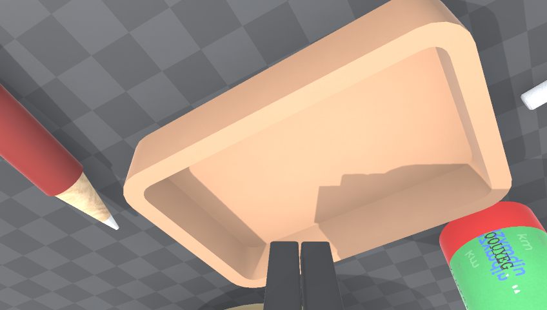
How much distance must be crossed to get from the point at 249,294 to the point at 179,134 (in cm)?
13.6

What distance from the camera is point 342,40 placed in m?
0.12

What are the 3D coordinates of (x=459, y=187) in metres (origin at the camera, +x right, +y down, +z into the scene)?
(0.077, 0.013, 0.165)

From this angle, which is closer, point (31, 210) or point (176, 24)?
point (176, 24)

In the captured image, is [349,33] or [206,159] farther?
[206,159]

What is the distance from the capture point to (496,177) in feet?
0.49

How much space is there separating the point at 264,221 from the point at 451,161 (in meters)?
0.09

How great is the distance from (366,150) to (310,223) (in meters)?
0.05

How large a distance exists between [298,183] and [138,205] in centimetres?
6.6

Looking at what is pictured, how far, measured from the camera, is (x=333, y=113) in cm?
14.9

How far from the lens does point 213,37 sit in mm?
130

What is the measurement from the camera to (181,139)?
0.14 m

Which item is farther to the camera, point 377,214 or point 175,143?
point 377,214

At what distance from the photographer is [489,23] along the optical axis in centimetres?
13.1

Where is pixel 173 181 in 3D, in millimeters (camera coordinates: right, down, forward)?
(-42, 11, 169)

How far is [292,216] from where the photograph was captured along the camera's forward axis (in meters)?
0.19

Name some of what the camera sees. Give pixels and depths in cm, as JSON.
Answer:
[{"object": "tray", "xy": [333, 150], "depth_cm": 16.1}, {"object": "marker", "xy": [46, 160], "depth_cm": 14.3}]

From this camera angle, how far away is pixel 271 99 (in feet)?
0.41
